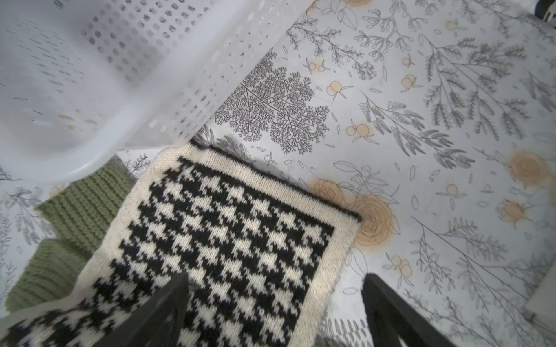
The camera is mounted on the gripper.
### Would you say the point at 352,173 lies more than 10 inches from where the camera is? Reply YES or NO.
NO

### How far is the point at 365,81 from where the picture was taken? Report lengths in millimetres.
187 millimetres

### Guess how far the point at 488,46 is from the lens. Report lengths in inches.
7.2 inches

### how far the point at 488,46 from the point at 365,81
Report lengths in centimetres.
11.8 centimetres

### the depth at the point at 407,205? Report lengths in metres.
0.171 metres

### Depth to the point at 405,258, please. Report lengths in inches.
6.5 inches

